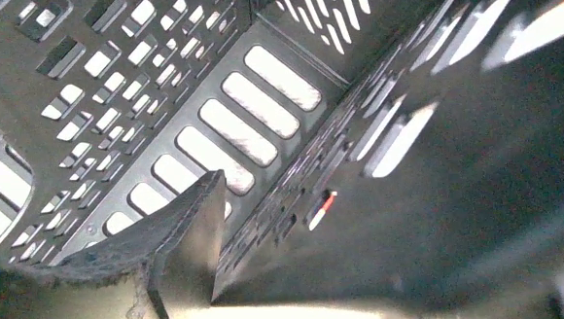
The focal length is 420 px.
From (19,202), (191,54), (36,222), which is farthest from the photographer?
(19,202)

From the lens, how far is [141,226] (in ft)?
0.325

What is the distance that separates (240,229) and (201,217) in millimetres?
160

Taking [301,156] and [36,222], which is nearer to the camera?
[36,222]

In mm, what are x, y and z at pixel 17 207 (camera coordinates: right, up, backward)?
(-172, -31, -274)

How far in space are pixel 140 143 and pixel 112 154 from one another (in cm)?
2.5

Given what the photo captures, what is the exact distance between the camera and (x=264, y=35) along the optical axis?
0.291 m

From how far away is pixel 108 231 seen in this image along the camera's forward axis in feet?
0.905

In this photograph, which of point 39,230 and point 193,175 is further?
point 193,175

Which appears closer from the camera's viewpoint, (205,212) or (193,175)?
(205,212)

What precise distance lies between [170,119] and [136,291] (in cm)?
23.3

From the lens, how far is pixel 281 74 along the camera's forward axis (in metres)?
0.289

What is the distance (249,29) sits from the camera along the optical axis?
0.290 m

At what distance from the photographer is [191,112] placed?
28.3 centimetres

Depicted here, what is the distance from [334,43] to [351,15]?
3.4 centimetres

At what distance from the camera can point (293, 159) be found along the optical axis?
0.281m

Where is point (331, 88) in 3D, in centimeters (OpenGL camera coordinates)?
(3.4, 4.9, -28.9)

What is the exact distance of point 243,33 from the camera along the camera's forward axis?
29.0cm

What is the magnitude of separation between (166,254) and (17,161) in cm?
25.1

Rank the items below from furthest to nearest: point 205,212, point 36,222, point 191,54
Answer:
point 191,54
point 36,222
point 205,212

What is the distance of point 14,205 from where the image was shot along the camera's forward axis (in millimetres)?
274

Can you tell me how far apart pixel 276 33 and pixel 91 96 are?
0.142 m

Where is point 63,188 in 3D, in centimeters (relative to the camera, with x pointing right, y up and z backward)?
(-11.4, -1.5, -22.0)
